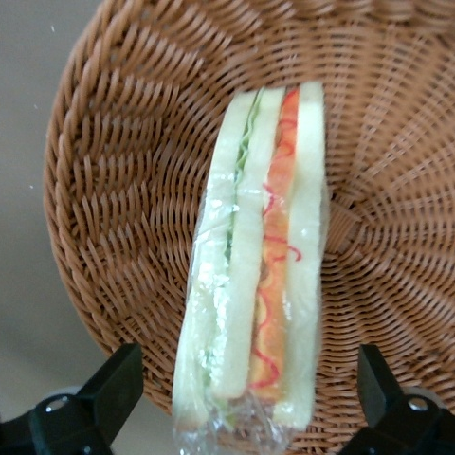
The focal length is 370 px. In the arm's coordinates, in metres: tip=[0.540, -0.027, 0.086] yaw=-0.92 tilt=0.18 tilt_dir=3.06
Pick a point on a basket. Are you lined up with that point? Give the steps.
Basket: at (447, 190)
Spot straight below the gripper: (253, 350)
Gap right in the image ~ 0.097 m
Gap up in the image ~ 0.060 m
Image right, in the arm's axes = (cos(yaw), sin(yaw)) = (cos(-0.92), sin(-0.92)) = (0.606, -0.796)
Image up, in the arm's axes = (-sin(yaw), cos(yaw)) = (0.796, 0.606)
Move = gap right * image right + gap up * image up = 0.097 * (0.606, -0.796) + 0.060 * (0.796, 0.606) = (0.107, -0.041) m
Target = tip + move = (0.540, -0.027) + (0.107, -0.041) = (0.647, -0.068) m
Distance to move = sqrt(0.107**2 + (-0.041)**2) = 0.115 m
Lined up (within 0.02 m)? 0.115 >= 0.02, so no
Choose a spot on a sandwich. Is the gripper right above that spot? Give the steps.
Sandwich: at (259, 284)
Spot straight below the gripper: (253, 350)
Gap right in the image ~ 0.007 m
Gap up in the image ~ 0.041 m
Image right, in the arm's axes = (cos(yaw), sin(yaw)) = (cos(-0.92), sin(-0.92)) = (0.606, -0.796)
Image up, in the arm's axes = (-sin(yaw), cos(yaw)) = (0.796, 0.606)
Move = gap right * image right + gap up * image up = 0.007 * (0.606, -0.796) + 0.041 * (0.796, 0.606) = (0.037, 0.019) m
Target = tip + move = (0.540, -0.027) + (0.037, 0.019) = (0.577, -0.008) m
Distance to move = sqrt(0.037**2 + 0.019**2) = 0.042 m
Lined up (within 0.02 m)? 0.042 >= 0.02, so no
